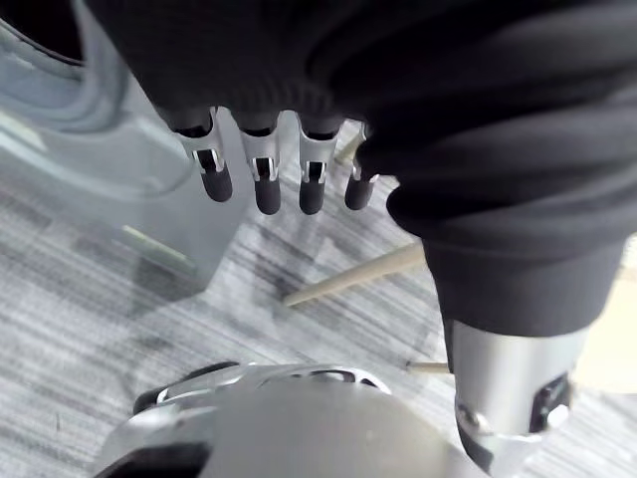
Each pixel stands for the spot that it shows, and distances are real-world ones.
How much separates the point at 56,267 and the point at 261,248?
0.341m

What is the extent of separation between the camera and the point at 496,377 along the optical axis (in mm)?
63

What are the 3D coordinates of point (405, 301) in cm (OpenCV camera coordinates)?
(19.5, 13.0, 73.5)

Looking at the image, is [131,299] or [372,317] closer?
[131,299]

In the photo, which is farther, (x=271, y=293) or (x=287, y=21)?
(x=271, y=293)

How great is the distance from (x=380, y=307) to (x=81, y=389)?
0.570 metres

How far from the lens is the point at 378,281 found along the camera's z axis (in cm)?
72.3

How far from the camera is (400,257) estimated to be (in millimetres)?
368

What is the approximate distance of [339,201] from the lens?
74.4 centimetres

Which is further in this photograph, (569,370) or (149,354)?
(149,354)

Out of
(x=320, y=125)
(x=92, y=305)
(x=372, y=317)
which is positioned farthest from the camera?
(x=372, y=317)

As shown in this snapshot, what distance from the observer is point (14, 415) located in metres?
0.434

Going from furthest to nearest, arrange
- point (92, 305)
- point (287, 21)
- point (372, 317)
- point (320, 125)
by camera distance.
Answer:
point (372, 317) → point (92, 305) → point (320, 125) → point (287, 21)

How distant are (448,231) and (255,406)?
12.0 cm

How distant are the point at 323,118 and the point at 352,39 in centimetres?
4.5

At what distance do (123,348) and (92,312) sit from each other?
7.9 centimetres

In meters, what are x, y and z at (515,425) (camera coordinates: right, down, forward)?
(0.042, 0.039, 0.066)

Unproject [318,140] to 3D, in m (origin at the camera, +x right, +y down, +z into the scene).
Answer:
(-0.003, -0.046, 0.128)

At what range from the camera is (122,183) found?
1.114 ft

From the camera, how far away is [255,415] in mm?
128

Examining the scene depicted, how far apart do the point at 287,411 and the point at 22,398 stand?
56.2cm

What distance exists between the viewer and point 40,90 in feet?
0.894

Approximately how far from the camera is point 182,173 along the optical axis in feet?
0.984
